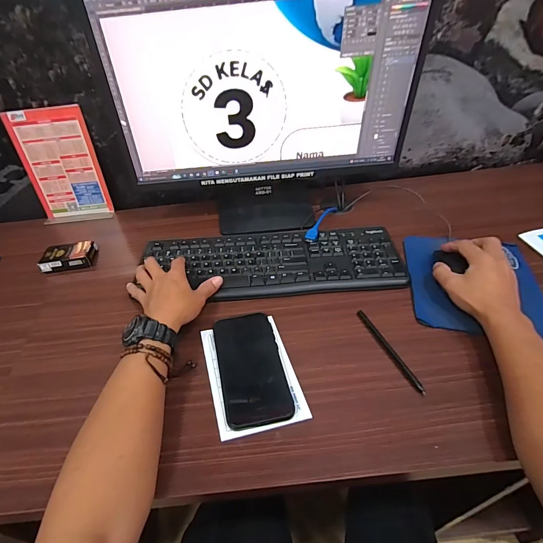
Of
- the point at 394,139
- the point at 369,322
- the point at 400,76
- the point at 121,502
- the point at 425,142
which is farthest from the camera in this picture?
the point at 425,142

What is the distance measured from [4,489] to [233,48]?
648 millimetres

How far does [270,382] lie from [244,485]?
115mm

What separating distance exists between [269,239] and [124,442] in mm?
407

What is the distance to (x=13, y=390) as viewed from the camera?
1.285 feet

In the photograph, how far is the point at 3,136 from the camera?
0.638 metres

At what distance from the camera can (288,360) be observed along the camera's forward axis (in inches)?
16.93

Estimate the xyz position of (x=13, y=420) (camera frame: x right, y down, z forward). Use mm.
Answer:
(-321, 185, 367)

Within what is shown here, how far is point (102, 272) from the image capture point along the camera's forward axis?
1.888 ft

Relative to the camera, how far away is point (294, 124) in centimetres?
60.7

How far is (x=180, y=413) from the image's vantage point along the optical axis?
1.231 feet

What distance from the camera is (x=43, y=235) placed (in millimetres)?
674

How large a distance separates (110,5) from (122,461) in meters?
0.583

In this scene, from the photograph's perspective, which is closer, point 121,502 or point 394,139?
point 121,502

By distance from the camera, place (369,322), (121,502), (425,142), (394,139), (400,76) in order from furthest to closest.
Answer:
1. (425,142)
2. (394,139)
3. (400,76)
4. (369,322)
5. (121,502)

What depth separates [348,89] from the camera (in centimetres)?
58.3

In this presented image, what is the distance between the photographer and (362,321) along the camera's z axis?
0.483 metres

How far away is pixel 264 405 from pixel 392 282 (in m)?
0.283

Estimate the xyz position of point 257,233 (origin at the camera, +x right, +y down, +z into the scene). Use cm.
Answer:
(-3.0, -6.7, 62.5)

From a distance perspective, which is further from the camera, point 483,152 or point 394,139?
point 483,152

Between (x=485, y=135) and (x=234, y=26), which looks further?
(x=485, y=135)

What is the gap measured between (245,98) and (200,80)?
75 millimetres

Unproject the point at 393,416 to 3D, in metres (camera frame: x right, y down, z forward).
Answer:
(0.137, 0.166, 0.377)
